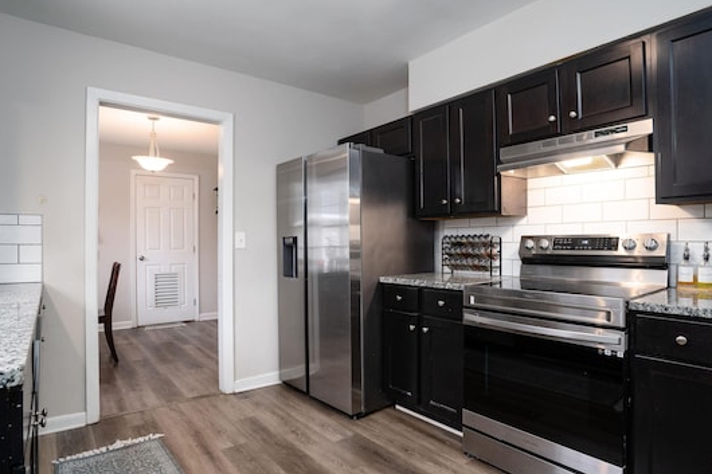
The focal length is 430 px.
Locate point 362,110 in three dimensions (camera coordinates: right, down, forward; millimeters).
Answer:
(58, -1234, 4243)

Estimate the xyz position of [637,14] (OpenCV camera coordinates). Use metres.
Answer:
(1.33, -1.05, 2.07)

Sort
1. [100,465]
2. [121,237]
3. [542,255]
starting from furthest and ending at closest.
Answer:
[121,237], [542,255], [100,465]

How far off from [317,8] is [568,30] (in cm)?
139

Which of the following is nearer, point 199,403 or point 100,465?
point 100,465

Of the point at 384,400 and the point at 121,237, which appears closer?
the point at 384,400

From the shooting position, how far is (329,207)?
9.65ft

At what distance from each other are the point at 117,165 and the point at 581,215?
18.0ft

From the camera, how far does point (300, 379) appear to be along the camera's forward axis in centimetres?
324

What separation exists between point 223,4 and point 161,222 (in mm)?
4181

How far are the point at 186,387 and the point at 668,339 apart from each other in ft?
10.4

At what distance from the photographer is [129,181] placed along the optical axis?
5.73m

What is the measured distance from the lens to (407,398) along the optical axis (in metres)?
2.75

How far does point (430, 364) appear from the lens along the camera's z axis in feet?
8.55

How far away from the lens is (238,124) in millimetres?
3400

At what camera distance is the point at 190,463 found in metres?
2.20

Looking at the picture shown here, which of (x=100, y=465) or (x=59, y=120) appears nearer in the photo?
(x=100, y=465)

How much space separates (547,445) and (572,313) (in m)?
0.63

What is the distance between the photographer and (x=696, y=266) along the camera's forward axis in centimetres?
204

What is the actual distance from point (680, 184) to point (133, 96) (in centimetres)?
319

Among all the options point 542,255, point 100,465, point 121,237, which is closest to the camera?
point 100,465

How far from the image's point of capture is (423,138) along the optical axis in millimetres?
3070

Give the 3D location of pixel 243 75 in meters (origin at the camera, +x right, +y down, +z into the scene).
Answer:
(-0.90, -1.28, 3.45)
